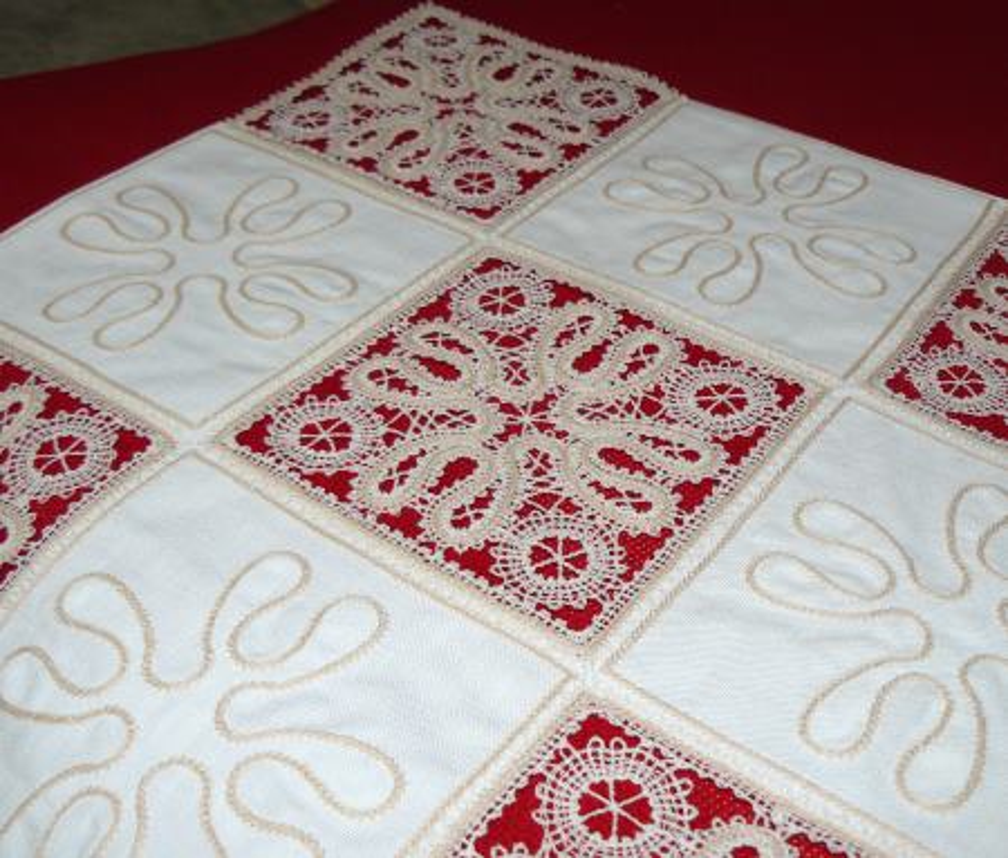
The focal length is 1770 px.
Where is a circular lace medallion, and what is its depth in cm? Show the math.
Pixel: (558, 563)
Endpoints: (498, 554), (619, 570)
Size in the image = sqrt((619 - 498)**2 + (570 - 554)**2) = 122 px
Actual size ~ 4.2 cm
Distance = focal length * actual size / size in the image = 1770 * 4.2 / 122 = 60.9 cm
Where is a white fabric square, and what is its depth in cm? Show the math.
Pixel: (760, 234)
Endpoints: (527, 220), (944, 256)
Size in the image = sqrt((944 - 527)**2 + (256 - 220)**2) = 419 px
Actual size ~ 17.4 cm
Distance = focal length * actual size / size in the image = 1770 * 17.4 / 419 = 73.5 cm
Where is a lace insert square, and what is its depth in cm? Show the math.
Pixel: (529, 437)
Endpoints: (243, 424), (771, 446)
Size in the image = sqrt((771 - 243)**2 + (446 - 424)**2) = 528 px
Actual size ~ 19.3 cm
Distance = focal length * actual size / size in the image = 1770 * 19.3 / 528 = 64.7 cm
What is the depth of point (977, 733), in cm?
56.0
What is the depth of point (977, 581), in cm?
59.8
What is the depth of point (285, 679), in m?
0.58
